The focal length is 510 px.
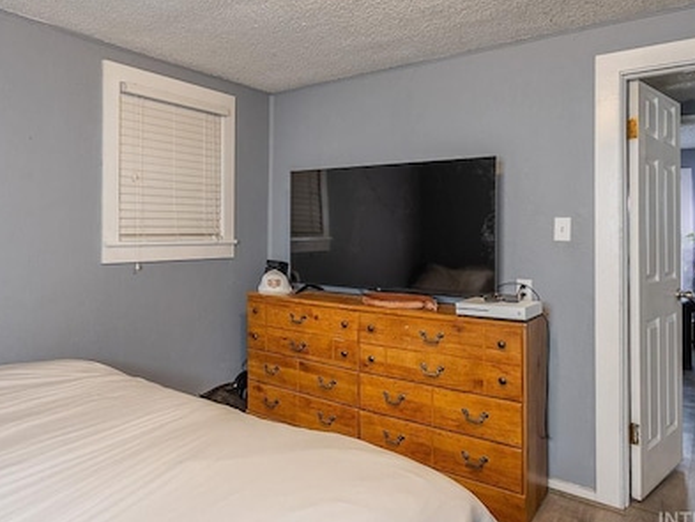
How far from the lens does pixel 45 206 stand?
2183mm

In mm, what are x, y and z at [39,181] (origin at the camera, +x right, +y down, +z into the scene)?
(-1424, -366, 2154)

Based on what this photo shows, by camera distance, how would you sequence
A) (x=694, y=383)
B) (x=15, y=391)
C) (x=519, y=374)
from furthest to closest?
(x=694, y=383)
(x=519, y=374)
(x=15, y=391)

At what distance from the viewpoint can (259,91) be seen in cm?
342

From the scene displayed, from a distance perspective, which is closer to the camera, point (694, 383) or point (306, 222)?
point (306, 222)

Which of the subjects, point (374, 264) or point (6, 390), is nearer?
point (6, 390)

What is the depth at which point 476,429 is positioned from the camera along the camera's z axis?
2455 millimetres

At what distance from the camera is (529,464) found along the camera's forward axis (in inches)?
95.9

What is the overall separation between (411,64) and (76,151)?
75.8 inches

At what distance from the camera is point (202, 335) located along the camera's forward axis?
122 inches

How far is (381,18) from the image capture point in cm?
230

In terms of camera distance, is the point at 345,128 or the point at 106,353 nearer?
the point at 106,353

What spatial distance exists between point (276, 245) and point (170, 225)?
36.0 inches

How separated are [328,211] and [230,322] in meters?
0.97

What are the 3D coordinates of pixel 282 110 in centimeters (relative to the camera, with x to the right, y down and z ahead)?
(-47, -107, 351)

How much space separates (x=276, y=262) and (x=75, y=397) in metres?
1.82

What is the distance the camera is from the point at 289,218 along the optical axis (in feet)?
11.5

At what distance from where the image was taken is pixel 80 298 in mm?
2371

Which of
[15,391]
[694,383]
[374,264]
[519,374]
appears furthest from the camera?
[694,383]

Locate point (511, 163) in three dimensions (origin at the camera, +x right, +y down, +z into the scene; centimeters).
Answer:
(83, -52, 279)

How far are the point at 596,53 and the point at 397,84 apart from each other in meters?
1.02

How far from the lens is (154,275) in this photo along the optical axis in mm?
2763

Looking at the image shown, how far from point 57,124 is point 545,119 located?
2.39m
